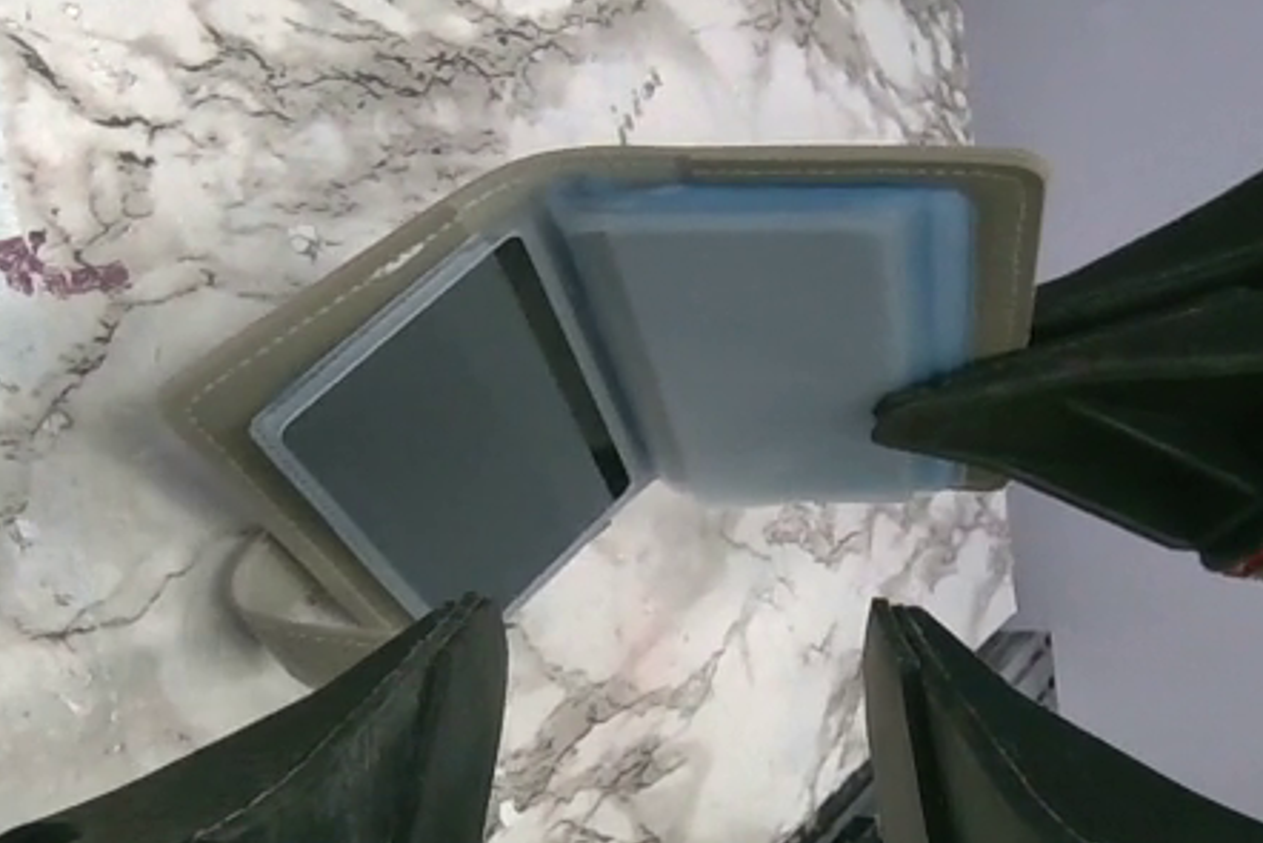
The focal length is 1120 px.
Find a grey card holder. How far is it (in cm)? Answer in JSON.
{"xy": [718, 310], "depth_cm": 20.6}
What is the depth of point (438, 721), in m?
0.117
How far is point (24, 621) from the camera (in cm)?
18.1
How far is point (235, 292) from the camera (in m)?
0.219
